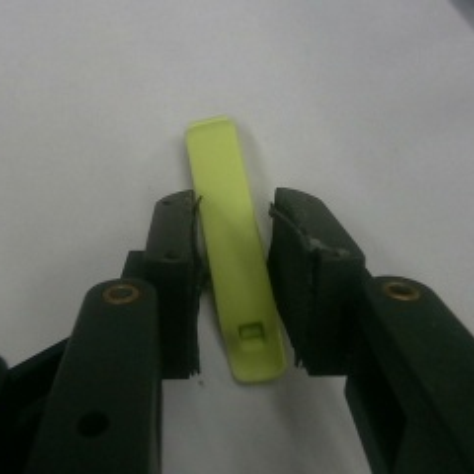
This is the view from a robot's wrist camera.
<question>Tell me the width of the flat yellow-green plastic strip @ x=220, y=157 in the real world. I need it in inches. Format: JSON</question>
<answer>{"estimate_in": 0.5}</answer>
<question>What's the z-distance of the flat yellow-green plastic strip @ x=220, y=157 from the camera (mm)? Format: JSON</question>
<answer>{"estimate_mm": 106}</answer>
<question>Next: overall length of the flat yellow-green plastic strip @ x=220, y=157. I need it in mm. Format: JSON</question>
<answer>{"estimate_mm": 66}</answer>
